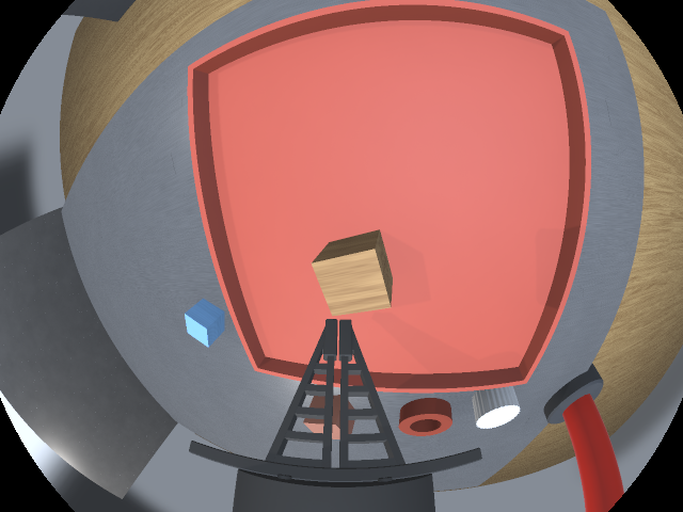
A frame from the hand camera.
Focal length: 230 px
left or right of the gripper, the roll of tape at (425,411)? Right.
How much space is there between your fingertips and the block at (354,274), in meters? 0.035 m.
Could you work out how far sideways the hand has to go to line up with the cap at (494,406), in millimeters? 134 mm right.
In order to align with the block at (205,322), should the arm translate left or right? Left.
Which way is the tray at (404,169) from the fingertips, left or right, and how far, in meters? 0.035 m right.
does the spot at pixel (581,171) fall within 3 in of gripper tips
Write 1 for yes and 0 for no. 0
